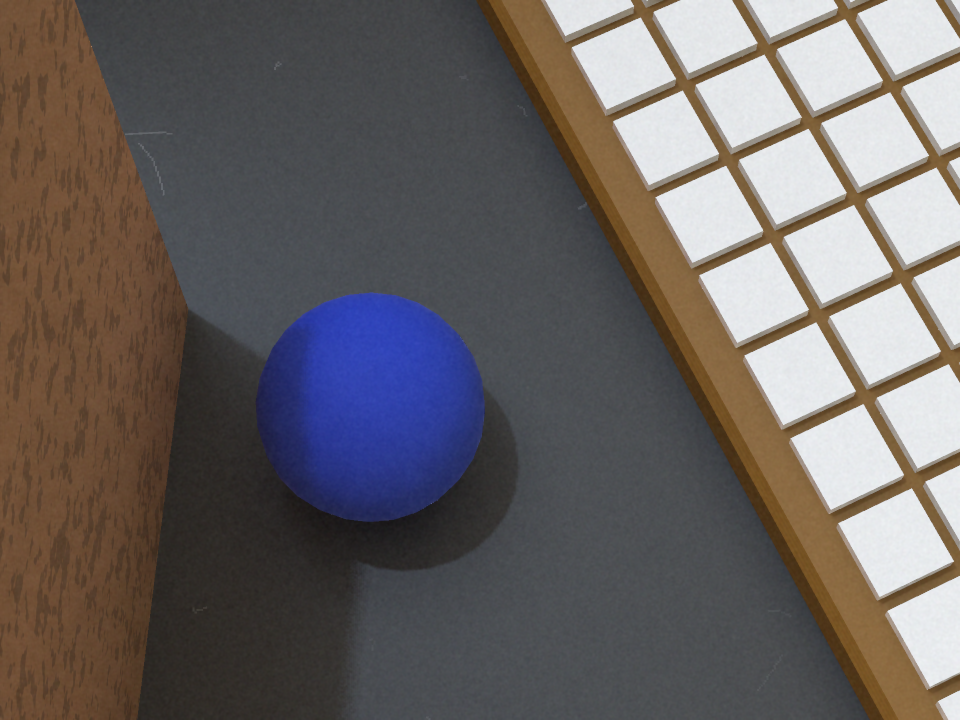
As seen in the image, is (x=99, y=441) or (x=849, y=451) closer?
(x=99, y=441)

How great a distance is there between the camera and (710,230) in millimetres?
441

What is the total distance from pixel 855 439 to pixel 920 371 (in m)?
0.02

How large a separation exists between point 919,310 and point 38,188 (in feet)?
0.63

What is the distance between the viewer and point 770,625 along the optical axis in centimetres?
43.0

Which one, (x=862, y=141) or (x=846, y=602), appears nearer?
(x=846, y=602)

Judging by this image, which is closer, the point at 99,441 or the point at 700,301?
the point at 99,441

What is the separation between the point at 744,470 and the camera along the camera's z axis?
1.412 ft

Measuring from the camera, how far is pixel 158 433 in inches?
16.92

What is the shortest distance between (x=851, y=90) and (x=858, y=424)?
0.238ft

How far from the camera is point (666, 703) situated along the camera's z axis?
0.42 m

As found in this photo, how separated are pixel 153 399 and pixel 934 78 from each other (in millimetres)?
172

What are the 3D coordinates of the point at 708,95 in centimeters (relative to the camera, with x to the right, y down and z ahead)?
(4.7, -5.4, 45.2)

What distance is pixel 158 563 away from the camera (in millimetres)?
436

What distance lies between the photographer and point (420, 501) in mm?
415

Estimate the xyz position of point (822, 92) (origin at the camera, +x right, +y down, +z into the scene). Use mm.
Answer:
(70, -55, 452)

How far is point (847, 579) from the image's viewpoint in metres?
0.42

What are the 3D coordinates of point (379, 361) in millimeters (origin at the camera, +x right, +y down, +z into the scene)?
(-18, 0, 404)

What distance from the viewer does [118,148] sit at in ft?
1.24

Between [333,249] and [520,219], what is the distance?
0.04 m

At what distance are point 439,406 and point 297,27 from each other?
11.3 cm

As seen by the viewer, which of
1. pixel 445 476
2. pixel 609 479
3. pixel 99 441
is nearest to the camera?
pixel 99 441

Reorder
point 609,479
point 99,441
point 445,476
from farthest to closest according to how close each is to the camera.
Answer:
point 609,479 > point 445,476 > point 99,441
